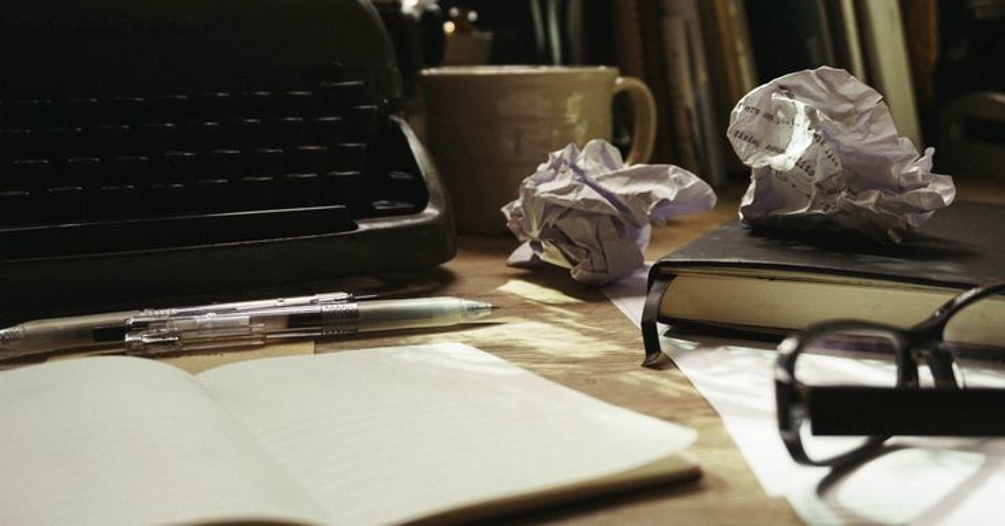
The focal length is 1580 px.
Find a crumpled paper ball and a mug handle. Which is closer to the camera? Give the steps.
Crumpled paper ball: at (830, 160), depth ≈ 63.4 cm
Mug handle: at (639, 118), depth ≈ 83.5 cm
Compare the depths: 63.4 < 83.5
Closer to the camera: crumpled paper ball
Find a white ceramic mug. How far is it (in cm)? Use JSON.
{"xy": [519, 129], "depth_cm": 80.0}
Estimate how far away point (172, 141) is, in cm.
69.1
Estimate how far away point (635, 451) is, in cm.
49.8
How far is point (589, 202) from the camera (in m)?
0.688
